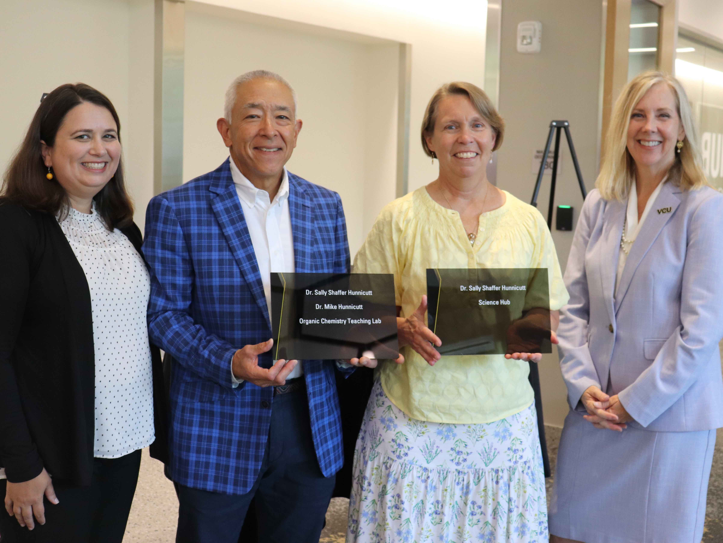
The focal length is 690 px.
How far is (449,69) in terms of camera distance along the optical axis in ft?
26.7

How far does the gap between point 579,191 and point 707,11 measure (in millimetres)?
2228

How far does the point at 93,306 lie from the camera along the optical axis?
1.77 meters

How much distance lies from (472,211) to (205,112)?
5142 mm

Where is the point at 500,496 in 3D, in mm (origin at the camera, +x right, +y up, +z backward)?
(386, -624, -1930)

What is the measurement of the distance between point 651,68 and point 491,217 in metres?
3.27

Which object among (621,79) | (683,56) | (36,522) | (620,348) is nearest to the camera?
(36,522)

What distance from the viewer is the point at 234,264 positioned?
1.85 m

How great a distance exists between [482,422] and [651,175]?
0.97m

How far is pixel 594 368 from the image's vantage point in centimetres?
221

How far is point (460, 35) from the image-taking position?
8180mm

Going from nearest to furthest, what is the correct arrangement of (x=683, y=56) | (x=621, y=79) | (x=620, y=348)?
(x=620, y=348) < (x=621, y=79) < (x=683, y=56)

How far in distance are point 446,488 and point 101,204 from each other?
1254 mm

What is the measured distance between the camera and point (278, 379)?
5.64 feet

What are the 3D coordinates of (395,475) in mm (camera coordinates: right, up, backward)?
(94, -573, -1951)

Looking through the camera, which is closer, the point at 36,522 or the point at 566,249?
the point at 36,522

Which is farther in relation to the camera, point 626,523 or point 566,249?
point 566,249

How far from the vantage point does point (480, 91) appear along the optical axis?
6.51ft

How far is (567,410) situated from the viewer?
4.29 meters

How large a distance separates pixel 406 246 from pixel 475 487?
27.7 inches

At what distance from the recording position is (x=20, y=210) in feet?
5.58

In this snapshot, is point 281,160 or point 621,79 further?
point 621,79

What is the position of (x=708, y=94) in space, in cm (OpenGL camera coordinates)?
(274, 139, -549)
